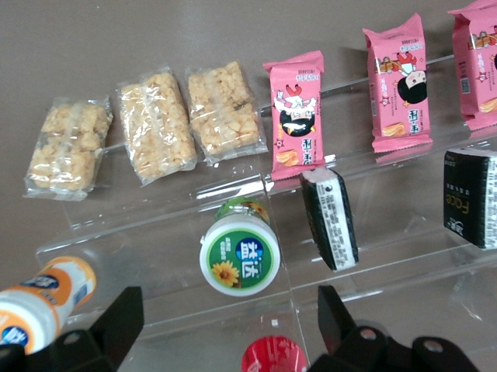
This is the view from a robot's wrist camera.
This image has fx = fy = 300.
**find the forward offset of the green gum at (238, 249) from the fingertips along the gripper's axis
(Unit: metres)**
0.047

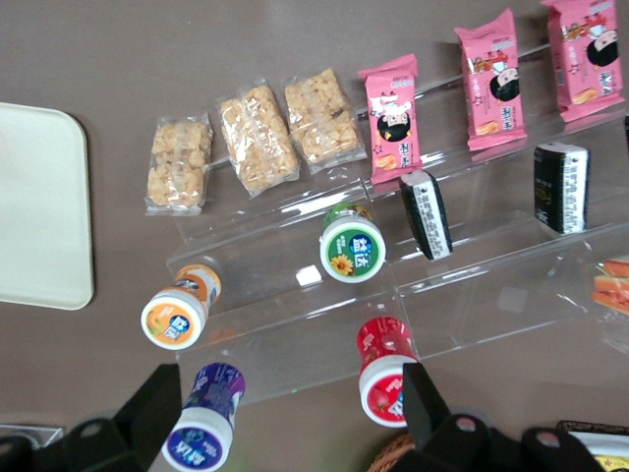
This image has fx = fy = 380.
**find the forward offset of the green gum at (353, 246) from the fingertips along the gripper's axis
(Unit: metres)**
0.166

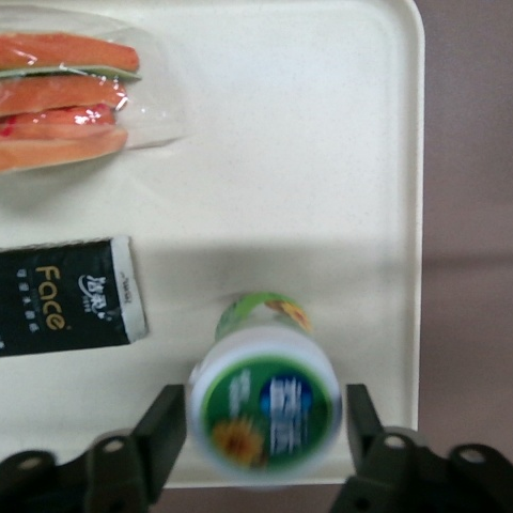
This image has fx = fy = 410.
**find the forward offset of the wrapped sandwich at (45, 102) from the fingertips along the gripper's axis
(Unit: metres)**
0.021

